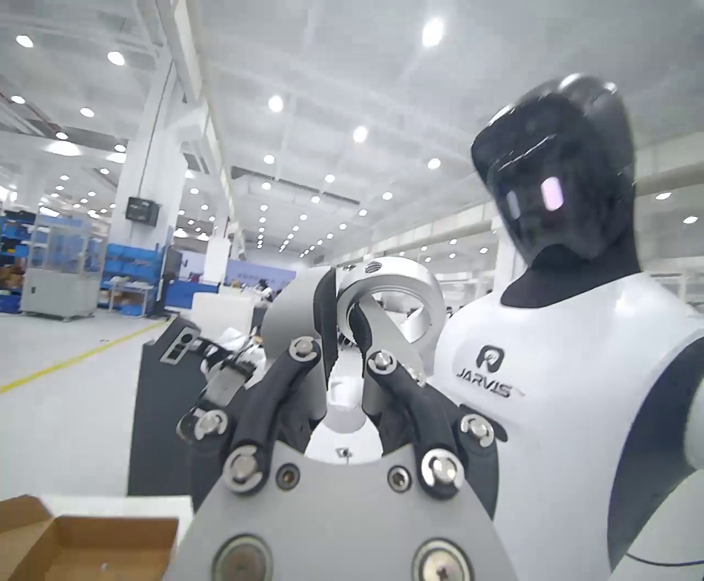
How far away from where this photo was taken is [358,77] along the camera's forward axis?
424.0cm

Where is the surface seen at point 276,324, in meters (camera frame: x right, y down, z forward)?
(-0.024, 0.011, 0.096)

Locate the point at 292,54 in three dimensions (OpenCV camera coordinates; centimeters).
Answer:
(-82.6, -389.2, 405.7)

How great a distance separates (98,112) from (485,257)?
9862 mm

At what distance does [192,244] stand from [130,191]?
8.234ft

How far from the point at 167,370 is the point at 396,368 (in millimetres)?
1321

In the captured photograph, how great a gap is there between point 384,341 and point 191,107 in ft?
22.209

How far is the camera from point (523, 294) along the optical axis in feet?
1.174

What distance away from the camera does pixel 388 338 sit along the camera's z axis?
0.102 meters

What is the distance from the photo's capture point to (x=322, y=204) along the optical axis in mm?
8219

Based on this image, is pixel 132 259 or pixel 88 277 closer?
pixel 88 277

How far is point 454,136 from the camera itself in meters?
4.997

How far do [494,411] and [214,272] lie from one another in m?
8.133

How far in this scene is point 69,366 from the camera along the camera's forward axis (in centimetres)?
276.7

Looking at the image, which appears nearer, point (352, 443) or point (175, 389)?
point (175, 389)

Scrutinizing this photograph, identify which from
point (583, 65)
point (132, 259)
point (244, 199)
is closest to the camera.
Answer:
point (583, 65)

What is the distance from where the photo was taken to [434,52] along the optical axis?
11.933ft

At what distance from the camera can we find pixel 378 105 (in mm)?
4685

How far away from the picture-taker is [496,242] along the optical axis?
6967mm

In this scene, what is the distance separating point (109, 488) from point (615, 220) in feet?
7.511

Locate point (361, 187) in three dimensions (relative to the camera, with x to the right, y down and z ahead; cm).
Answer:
(49.4, -291.9, 714.9)

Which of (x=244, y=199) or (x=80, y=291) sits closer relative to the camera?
(x=80, y=291)

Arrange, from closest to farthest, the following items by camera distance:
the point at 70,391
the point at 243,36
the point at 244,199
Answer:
1. the point at 70,391
2. the point at 243,36
3. the point at 244,199
